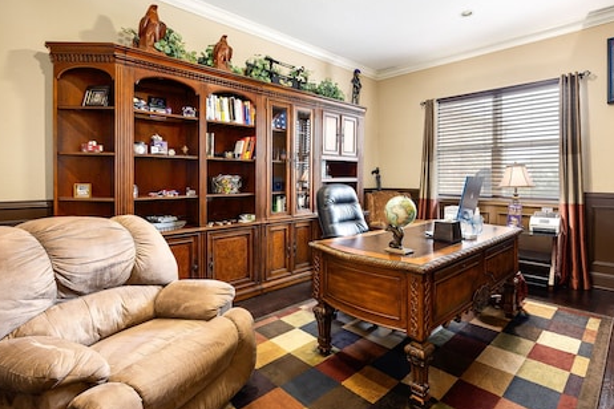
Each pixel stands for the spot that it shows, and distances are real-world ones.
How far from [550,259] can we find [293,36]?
3.98 m

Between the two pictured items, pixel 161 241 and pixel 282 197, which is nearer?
pixel 161 241

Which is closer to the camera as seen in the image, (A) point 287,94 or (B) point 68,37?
(B) point 68,37

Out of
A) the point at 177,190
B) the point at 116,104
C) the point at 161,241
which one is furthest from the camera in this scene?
the point at 177,190

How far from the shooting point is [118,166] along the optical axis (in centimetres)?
273

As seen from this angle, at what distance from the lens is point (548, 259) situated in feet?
11.1

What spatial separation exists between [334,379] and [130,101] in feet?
8.22

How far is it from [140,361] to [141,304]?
582mm

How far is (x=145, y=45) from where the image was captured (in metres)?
2.79

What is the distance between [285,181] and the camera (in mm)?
3850

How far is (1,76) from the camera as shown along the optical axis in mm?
2583

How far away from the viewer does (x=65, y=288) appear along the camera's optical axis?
1816mm

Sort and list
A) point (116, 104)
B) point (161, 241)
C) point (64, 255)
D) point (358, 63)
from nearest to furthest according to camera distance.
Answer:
point (64, 255)
point (161, 241)
point (116, 104)
point (358, 63)

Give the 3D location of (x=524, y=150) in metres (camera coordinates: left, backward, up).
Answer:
(-2.73, -3.82, 0.68)

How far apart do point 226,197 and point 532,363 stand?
2962 mm

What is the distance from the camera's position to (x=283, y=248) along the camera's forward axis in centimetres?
381

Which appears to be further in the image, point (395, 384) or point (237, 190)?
point (237, 190)

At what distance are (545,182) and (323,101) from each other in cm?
286

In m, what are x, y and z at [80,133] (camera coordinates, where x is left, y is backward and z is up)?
(1.80, -2.88, 0.59)

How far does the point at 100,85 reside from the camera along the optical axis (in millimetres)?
2892

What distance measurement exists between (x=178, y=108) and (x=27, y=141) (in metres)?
1.13

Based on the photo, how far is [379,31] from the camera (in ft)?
12.4

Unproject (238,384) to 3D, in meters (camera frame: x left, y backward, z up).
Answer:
(0.34, -1.85, -0.92)
